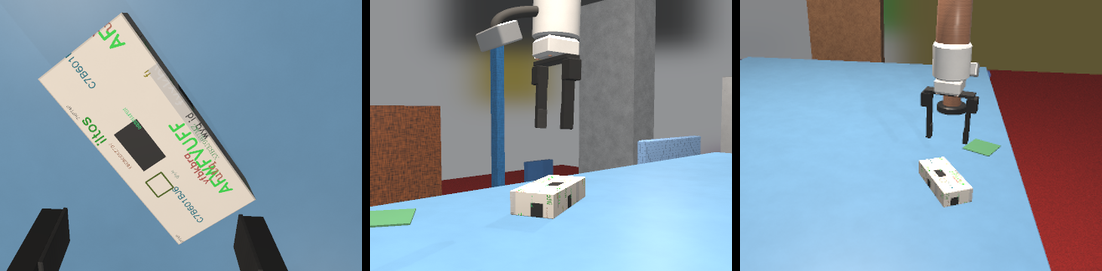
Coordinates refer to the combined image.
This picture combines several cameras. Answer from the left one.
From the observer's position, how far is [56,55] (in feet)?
0.632

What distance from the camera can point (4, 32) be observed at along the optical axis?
0.187m

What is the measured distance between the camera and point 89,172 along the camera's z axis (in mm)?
219

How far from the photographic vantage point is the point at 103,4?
0.606ft

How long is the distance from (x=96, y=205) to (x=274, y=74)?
0.477 feet

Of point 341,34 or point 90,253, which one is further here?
point 90,253

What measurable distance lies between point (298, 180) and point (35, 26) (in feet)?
0.628

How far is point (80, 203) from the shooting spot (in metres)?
0.227

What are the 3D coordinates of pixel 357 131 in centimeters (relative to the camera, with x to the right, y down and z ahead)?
(11.2, -0.3, 21.7)

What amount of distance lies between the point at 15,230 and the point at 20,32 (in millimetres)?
138

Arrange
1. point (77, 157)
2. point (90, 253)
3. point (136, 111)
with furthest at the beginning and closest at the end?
1. point (90, 253)
2. point (77, 157)
3. point (136, 111)

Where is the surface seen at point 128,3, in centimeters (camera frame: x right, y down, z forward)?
(-3.0, -7.4, 18.5)

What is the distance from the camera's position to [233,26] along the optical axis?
192mm

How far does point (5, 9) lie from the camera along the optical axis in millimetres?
183

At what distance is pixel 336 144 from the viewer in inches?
8.63

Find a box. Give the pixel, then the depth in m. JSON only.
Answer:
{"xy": [148, 129], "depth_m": 0.180}
